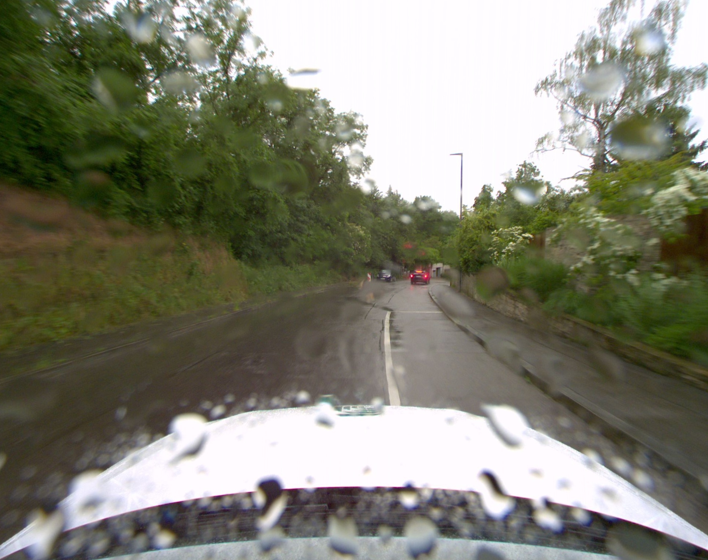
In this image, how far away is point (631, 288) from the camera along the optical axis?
6828 mm

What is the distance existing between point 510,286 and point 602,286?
15.8 feet

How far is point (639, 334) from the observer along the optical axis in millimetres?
5915

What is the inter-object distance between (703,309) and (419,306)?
977 cm

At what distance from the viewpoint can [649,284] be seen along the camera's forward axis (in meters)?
5.90

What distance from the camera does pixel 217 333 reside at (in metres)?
14.3

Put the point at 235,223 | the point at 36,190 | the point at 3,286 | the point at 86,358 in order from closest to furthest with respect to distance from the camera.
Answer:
1. the point at 86,358
2. the point at 3,286
3. the point at 36,190
4. the point at 235,223

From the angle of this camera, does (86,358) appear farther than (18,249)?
No

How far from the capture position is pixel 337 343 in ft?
24.4

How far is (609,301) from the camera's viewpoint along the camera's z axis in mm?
6620

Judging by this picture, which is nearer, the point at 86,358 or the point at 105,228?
the point at 86,358

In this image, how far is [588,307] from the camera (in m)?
7.06

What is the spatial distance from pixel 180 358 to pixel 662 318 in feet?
42.6

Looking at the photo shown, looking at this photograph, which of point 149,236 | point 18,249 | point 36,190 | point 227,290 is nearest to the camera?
point 18,249

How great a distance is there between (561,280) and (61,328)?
35.2ft

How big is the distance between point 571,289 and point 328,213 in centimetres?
2668

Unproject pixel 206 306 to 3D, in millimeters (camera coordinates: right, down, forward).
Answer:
(-5528, 967, 13124)

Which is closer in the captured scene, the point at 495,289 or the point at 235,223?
the point at 495,289

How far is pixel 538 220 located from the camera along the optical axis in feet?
46.1

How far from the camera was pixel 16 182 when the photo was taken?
7.43m

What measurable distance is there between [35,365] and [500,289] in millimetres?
11330

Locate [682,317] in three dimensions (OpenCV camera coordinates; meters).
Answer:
(4.76, 0.53, 5.27)

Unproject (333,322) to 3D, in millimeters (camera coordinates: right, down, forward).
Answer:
(-624, 1209, 10387)
